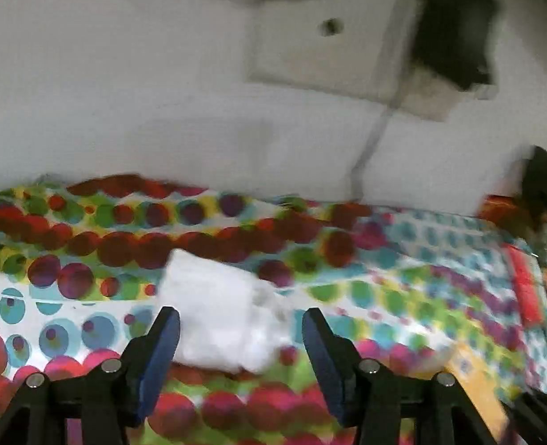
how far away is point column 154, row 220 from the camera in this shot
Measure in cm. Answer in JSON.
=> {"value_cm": 20.4}
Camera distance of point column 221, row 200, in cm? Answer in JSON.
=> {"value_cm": 21.2}
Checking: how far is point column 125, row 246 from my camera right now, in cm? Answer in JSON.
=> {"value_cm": 18.5}
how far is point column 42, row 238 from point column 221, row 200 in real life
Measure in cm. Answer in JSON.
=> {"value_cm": 16.0}
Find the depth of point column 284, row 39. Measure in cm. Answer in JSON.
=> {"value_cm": 13.1}
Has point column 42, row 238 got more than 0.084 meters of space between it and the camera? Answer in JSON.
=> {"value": true}
